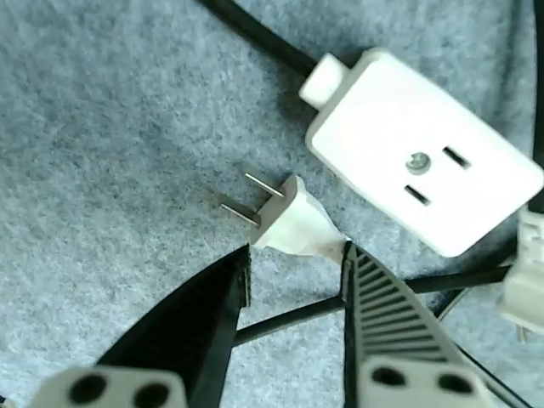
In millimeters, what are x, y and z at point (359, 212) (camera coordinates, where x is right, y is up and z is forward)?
(27, -2, 118)

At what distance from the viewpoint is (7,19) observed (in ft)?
0.33

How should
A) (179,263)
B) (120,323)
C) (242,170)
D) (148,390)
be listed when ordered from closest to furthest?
1. (148,390)
2. (242,170)
3. (179,263)
4. (120,323)

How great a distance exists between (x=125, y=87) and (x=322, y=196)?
2.51 inches

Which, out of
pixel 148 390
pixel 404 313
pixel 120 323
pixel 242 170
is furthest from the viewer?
pixel 120 323

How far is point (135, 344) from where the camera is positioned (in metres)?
0.09

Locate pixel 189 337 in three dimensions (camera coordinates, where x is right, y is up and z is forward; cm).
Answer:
(-1.9, -3.1, 8.8)

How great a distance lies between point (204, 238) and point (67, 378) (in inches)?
2.56

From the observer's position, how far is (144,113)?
0.356ft

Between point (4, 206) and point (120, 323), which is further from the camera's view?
point (120, 323)

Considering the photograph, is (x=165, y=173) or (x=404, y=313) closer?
(x=404, y=313)

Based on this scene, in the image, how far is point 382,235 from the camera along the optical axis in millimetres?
122

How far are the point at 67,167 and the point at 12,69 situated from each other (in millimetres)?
31

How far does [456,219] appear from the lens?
0.294ft

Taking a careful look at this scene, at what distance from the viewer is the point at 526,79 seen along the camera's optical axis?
0.09m

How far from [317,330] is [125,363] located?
0.281 feet

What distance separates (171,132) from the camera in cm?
11.1

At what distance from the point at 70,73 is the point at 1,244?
8.0cm

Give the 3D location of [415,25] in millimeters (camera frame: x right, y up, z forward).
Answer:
(33, 41, 88)

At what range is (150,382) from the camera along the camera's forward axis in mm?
72

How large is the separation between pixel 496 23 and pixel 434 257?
7.0cm

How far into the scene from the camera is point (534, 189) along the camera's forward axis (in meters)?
0.08

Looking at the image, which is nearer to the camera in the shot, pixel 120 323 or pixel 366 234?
pixel 366 234
